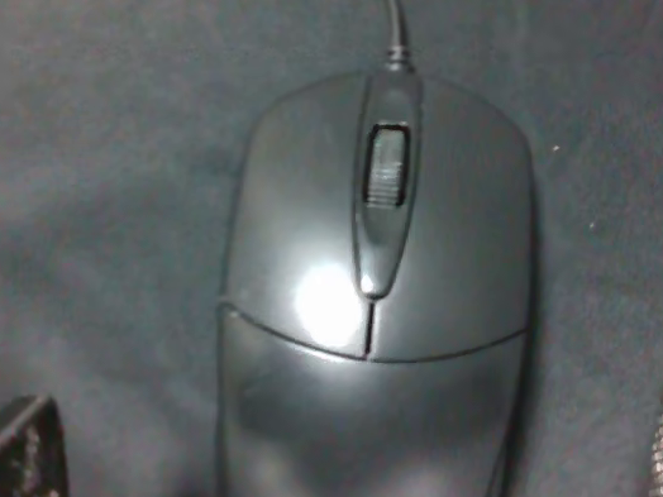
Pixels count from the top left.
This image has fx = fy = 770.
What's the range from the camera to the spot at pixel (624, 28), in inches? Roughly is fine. About 7 in
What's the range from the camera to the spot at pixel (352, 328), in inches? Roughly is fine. About 5 in
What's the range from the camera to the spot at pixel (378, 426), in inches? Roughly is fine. About 5 in
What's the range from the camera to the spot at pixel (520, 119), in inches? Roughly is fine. About 7 in
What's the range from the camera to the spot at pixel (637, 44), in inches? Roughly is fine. About 7 in
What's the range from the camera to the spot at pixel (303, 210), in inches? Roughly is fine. About 6 in
